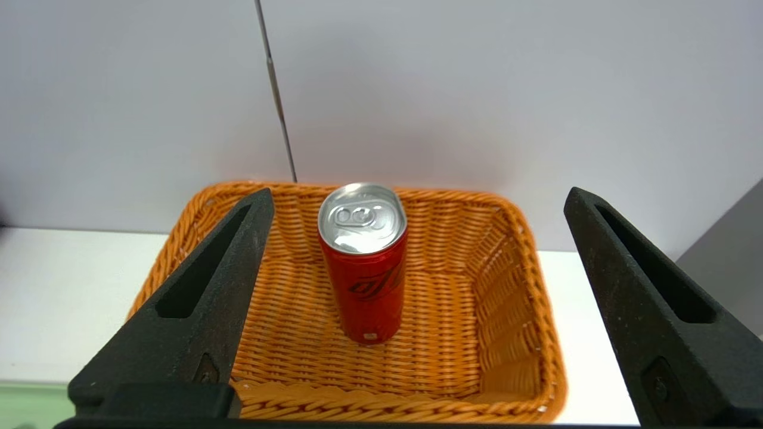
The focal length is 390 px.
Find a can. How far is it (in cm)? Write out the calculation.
Location: (363, 269)
Opposite edges: (326, 263), (403, 263)
Size in the image = 403 − 326 = 77 px
Real size ≈ 4.8 cm
Depth = focal length × real size / size in the image = 390 × 4.8 / 77 = 24.3 cm
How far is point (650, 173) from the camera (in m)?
0.338
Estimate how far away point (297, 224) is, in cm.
36.8
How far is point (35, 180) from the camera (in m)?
0.373
